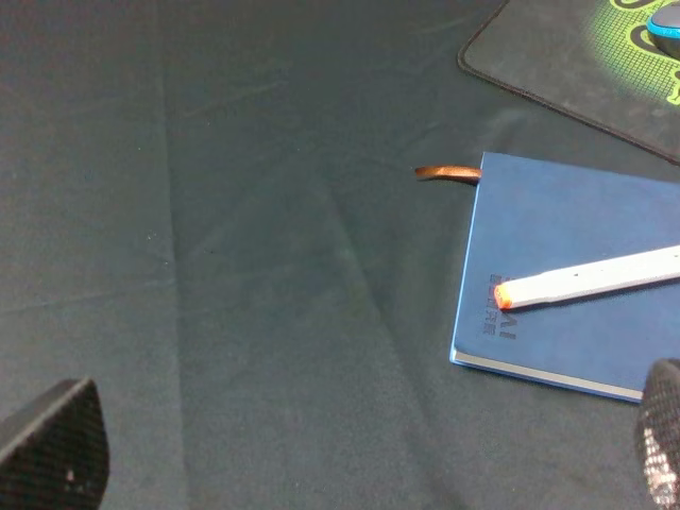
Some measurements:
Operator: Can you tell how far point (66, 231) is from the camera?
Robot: Maybe 41.8 cm.
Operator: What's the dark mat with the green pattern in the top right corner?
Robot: A mouse pad
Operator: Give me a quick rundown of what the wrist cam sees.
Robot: A dark, creased cloth covers the work surface, with a blue notebook on the right and a white pen-like stick with an orange tip lying across it. A black and green mouse pad with part of a mouse on it is in the top right corner. Dark textured gripper fingers show at the lower left and lower right edges.
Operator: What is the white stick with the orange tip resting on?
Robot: The blue notebook
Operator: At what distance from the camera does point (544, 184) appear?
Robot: Roughly 42.1 cm.
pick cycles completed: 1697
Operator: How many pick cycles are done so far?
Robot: 1697 pick cycles have been completed.
